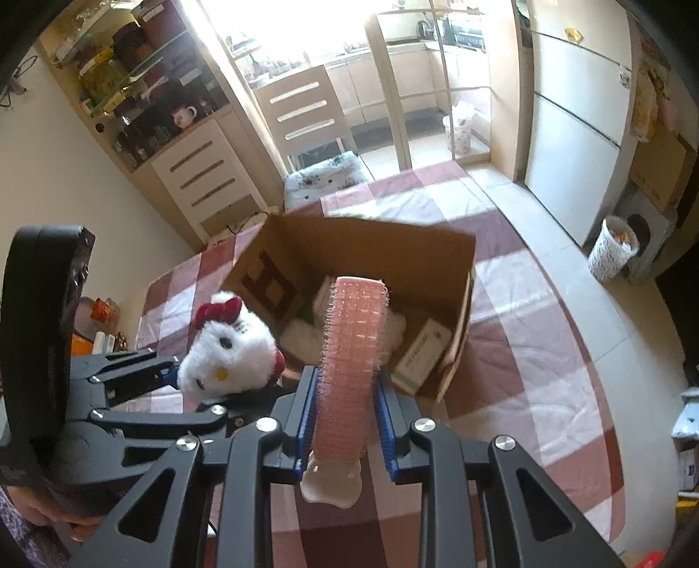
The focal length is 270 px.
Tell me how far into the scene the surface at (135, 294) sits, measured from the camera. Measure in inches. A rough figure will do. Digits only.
25
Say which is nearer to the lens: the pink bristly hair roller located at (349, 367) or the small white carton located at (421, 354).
pink bristly hair roller
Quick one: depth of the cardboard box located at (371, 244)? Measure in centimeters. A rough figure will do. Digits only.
27
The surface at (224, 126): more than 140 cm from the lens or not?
no
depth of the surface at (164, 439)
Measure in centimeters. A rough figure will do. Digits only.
8
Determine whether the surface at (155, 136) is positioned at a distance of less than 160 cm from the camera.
yes
